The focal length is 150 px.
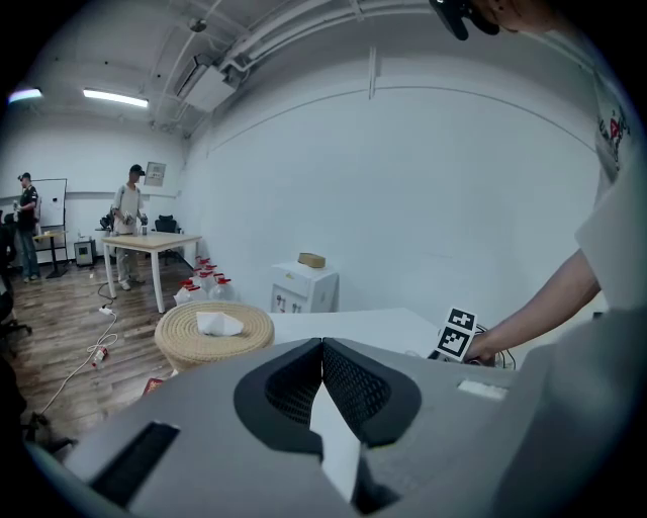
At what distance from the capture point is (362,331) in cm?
49.5

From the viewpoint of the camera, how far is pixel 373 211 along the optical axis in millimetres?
832

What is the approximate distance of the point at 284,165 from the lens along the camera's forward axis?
43.58 inches

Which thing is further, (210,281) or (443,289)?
(210,281)

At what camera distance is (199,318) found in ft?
0.696

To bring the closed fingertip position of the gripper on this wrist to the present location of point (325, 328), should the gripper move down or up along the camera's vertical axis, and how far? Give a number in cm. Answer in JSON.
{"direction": "down", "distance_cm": 17.5}

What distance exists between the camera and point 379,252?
0.836 m

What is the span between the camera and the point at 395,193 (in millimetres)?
763

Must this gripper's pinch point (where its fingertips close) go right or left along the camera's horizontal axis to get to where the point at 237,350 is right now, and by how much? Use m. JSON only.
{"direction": "left", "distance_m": 0.143}

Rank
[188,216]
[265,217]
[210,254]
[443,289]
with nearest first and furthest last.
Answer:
1. [443,289]
2. [265,217]
3. [210,254]
4. [188,216]

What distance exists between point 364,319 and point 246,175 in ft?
5.439

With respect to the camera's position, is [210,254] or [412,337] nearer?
[412,337]

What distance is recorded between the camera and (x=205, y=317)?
0.215m

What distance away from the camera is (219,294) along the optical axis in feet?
4.068

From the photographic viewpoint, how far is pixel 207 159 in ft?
6.067

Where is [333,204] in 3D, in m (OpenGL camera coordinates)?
(0.060, 0.355, -0.945)

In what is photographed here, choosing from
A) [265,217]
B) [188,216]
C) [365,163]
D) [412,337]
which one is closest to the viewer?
[412,337]

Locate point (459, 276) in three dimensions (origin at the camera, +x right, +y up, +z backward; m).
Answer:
(0.710, -0.087, -0.642)

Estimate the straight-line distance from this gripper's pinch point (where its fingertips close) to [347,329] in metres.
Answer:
0.435

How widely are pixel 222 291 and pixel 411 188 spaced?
1.671 metres

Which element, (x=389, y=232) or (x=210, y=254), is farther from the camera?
(x=210, y=254)

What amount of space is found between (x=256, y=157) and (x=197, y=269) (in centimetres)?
130.8

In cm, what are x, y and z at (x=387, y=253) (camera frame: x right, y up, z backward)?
(35.8, 3.7, -81.6)

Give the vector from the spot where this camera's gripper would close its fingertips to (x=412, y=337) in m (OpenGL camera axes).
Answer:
(0.325, -0.236, -0.376)

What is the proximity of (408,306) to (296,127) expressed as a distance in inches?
61.26

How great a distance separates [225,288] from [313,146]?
143.9 centimetres

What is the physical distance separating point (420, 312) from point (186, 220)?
3.794 meters
